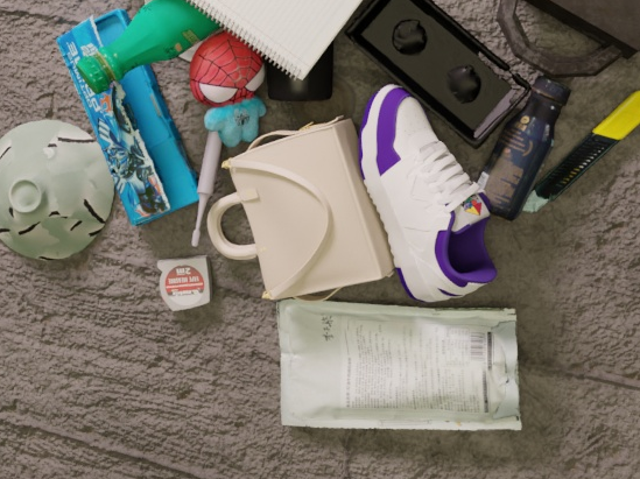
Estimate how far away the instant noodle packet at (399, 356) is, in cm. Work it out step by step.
Opposite edges: (280, 363), (517, 369)
Physical size ≈ 26.7 cm
Size in the image = sqrt((517 - 280)^2 + (369 - 363)^2) = 237 px
Focal length ≈ 1070 px
Depth = focal length * physical size / size in the image = 1070 * 26.7 / 237 = 120.5 cm
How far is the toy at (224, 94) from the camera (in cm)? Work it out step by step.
Opposite edges: (226, 31), (228, 147)
Physical size ≈ 13.1 cm
Size in the image = sqrt((228 - 226)^2 + (147 - 31)^2) = 116 px
Depth = focal length * physical size / size in the image = 1070 * 13.1 / 116 = 120.8 cm
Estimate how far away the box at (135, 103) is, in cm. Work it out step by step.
Opposite edges: (88, 18), (169, 213)
Physical size ≈ 24.4 cm
Size in the image = sqrt((169 - 88)^2 + (213 - 18)^2) = 211 px
Depth = focal length * physical size / size in the image = 1070 * 24.4 / 211 = 123.7 cm
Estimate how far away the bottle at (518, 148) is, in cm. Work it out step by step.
Opposite edges: (555, 79), (491, 212)
Physical size ≈ 16.1 cm
Size in the image = sqrt((555 - 491)^2 + (212 - 79)^2) = 148 px
Depth = focal length * physical size / size in the image = 1070 * 16.1 / 148 = 116.4 cm
